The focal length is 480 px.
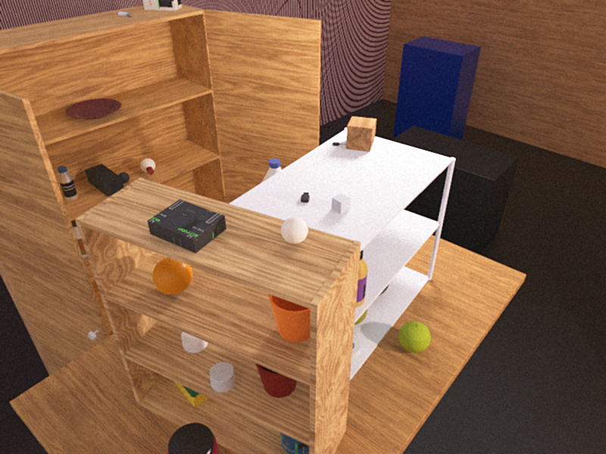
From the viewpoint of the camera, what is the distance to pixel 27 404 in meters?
1.071

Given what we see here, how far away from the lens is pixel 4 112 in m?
1.089

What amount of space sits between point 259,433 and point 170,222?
52.5cm

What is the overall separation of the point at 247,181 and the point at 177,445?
1362 mm

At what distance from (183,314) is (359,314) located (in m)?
0.375

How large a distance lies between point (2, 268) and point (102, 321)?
557 millimetres

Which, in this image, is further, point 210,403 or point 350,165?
point 350,165

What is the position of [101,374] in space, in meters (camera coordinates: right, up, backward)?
(-0.472, -0.347, -1.135)

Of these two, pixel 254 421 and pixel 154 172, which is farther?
pixel 154 172

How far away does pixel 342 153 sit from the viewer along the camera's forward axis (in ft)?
3.954

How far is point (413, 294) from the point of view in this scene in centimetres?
134.0

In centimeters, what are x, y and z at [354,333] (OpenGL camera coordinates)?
(13.1, -26.9, -122.7)

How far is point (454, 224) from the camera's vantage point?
283.6cm

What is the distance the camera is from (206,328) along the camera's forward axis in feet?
2.642

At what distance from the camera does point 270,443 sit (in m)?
0.984

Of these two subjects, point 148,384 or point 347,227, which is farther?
point 148,384

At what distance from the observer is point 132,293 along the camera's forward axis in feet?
2.868
